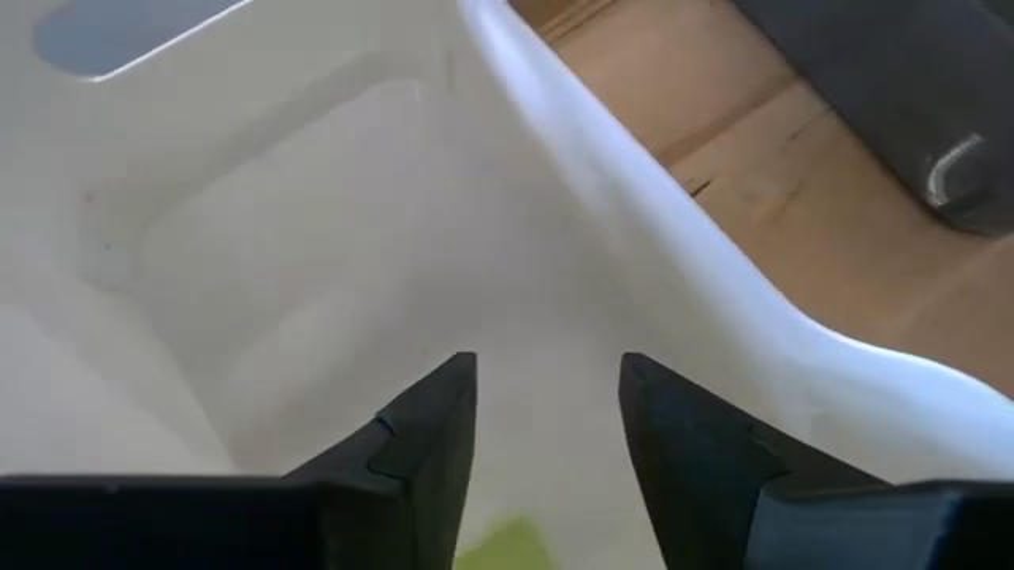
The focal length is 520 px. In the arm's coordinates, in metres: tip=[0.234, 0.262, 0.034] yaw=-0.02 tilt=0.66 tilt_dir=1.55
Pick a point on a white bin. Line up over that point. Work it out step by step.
White bin: at (317, 269)
Where the gripper would land: (545, 400)
Offset right in the image ≈ -0.072 m
Offset up in the image ≈ 0.040 m
Image right, in the arm's axes = (cos(yaw), sin(yaw)) = (cos(-0.02), sin(-0.02)) = (1.000, -0.020)
Image up, in the arm's axes = (-sin(yaw), cos(yaw)) = (0.020, 1.000)
Move = offset right * image right + offset up * image up = -0.072 * (1.000, -0.020) + 0.040 * (0.020, 1.000) = (-0.071, 0.041) m
Goal = tip + move = (0.234, 0.262) + (-0.071, 0.041) = (0.163, 0.303) m
Length of the move = sqrt((-0.071)^2 + 0.041^2) = 0.082 m
Lined up already (within 0.02 m)? 0.082 >= 0.02, so no
